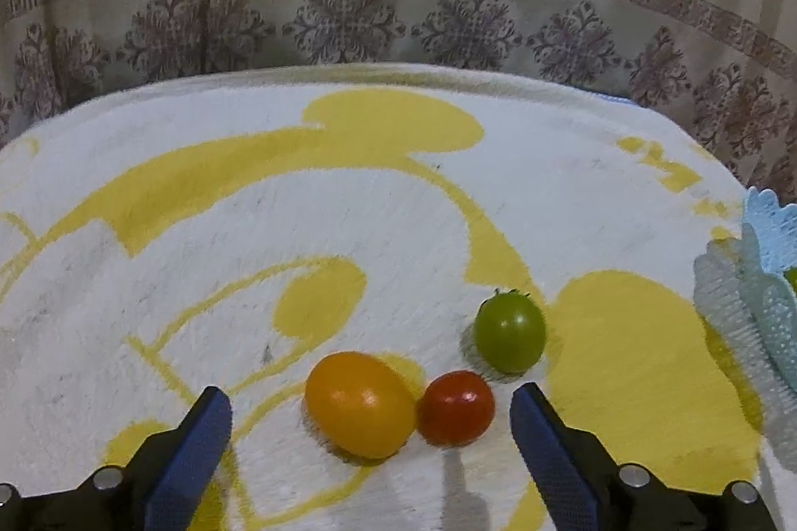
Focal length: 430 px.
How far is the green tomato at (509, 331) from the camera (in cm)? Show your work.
Physical size ~ 3.2 cm
Edge pixels: (483, 358), (536, 305)
Size in the image = sqrt((536 - 483)**2 + (358 - 305)**2) = 75 px
Distance from the camera = focal length * physical size / size in the image = 430 * 3.2 / 75 = 18.3 cm
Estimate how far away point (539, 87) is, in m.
0.390
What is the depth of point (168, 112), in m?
0.326
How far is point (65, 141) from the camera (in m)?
0.296
